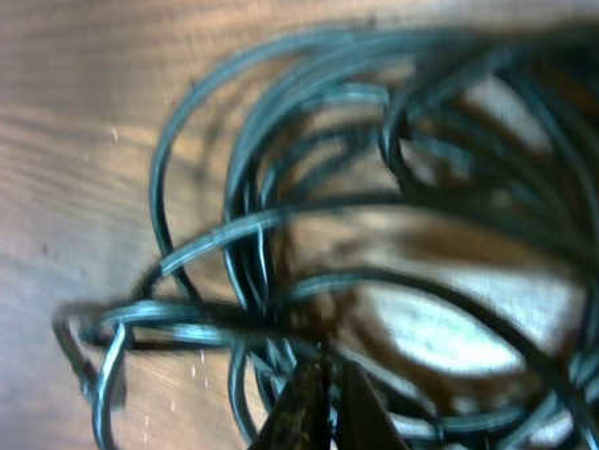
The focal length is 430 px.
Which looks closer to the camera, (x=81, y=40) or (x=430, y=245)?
(x=430, y=245)

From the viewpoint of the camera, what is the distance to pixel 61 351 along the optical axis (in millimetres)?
224

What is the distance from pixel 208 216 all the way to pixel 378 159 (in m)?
0.07

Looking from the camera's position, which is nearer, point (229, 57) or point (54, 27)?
point (229, 57)

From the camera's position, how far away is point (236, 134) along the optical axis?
5.23 inches

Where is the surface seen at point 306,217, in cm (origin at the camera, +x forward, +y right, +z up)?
(12.9, 0.2, 0.2)

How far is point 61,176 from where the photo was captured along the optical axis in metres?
0.18

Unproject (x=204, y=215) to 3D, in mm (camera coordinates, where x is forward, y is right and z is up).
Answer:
(149, -32, 3)

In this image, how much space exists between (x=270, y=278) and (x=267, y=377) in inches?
1.48

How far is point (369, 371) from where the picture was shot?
134mm

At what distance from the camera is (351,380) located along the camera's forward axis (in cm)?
8.0

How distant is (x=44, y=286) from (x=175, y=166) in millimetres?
113

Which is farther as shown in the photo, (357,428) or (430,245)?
(430,245)

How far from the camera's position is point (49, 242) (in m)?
0.20

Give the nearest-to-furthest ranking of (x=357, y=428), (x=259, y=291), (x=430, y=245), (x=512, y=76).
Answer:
(x=357, y=428)
(x=512, y=76)
(x=430, y=245)
(x=259, y=291)

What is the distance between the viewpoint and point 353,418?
66mm

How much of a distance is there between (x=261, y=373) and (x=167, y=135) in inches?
3.44

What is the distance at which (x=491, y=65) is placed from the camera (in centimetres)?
8.8

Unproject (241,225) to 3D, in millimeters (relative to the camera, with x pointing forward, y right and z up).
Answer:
(131, -17, 0)

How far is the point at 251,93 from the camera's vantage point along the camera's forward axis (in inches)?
4.95

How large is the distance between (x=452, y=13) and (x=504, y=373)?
9.3 cm

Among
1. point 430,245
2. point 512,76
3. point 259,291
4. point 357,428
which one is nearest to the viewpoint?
point 357,428

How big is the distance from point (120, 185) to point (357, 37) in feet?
0.35
